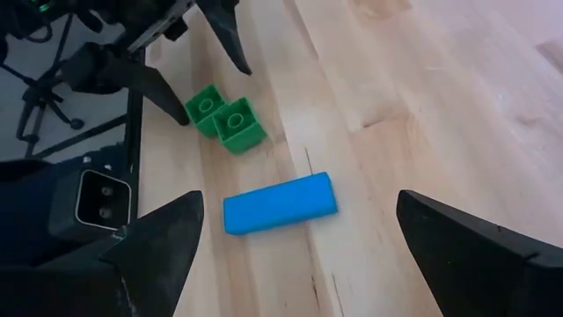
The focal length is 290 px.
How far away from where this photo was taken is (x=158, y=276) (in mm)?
74

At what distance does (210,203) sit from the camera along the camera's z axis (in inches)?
8.67

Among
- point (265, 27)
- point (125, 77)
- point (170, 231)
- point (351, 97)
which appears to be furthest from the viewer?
point (265, 27)

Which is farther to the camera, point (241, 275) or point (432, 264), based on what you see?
point (241, 275)

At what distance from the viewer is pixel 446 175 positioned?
17.2 cm

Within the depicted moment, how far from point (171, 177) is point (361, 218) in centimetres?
16.0

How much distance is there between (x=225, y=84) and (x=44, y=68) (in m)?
2.66

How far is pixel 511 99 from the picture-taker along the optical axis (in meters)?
0.18

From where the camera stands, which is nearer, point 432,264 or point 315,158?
point 432,264

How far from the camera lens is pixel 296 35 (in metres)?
0.27

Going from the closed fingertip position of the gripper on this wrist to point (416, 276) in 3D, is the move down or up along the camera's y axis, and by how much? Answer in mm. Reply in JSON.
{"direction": "down", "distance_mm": 47}

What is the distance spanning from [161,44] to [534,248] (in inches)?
14.93

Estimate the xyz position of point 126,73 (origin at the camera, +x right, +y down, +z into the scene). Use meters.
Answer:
(-0.129, -0.070, 0.239)

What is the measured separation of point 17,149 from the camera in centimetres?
193.5

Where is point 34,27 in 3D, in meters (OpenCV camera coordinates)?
(-0.436, -0.229, 0.505)

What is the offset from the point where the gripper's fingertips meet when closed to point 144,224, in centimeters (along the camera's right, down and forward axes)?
(-4.6, -0.1, -3.5)

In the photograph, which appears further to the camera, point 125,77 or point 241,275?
point 125,77

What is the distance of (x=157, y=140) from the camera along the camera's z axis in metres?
0.27

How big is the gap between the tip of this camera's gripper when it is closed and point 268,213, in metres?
0.08

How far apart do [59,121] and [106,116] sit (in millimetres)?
444

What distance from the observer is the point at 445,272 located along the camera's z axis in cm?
8.3

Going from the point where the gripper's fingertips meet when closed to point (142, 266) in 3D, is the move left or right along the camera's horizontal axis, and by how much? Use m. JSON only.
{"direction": "left", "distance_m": 0.042}

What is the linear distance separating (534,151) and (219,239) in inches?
7.99

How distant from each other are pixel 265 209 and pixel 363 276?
2.80 inches

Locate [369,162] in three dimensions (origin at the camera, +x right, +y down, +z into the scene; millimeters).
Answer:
(60, 4, 192)

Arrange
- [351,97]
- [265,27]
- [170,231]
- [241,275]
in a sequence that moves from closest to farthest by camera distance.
[170,231] < [241,275] < [351,97] < [265,27]

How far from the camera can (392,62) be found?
0.22 metres
